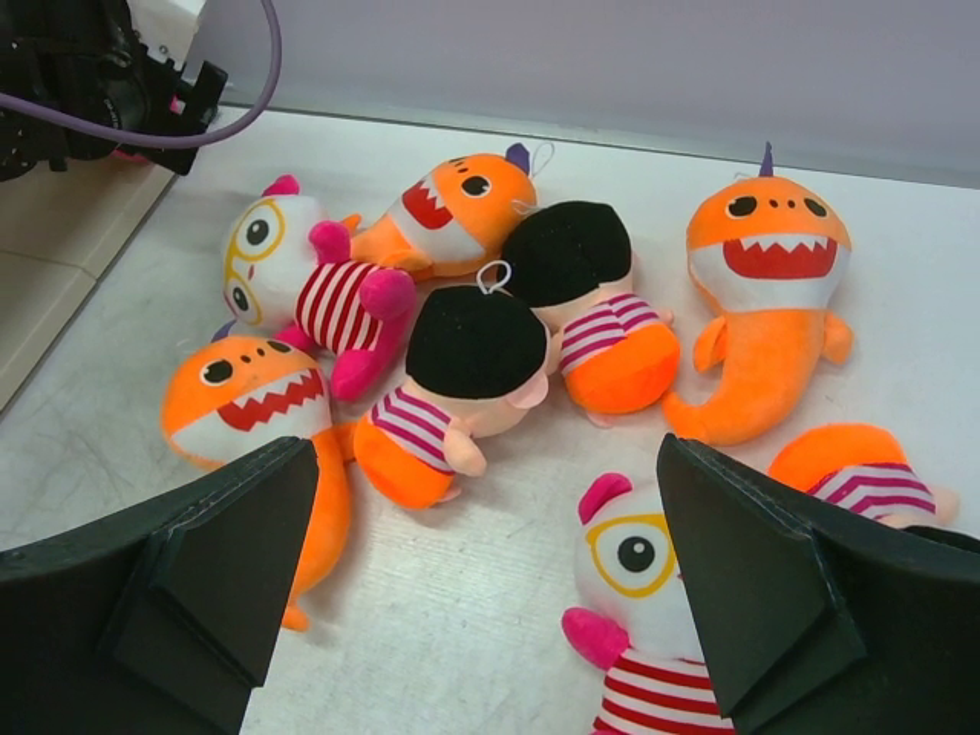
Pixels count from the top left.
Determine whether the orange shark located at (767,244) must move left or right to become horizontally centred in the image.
Left.
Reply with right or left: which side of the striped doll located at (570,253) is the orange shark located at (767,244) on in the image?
Right.
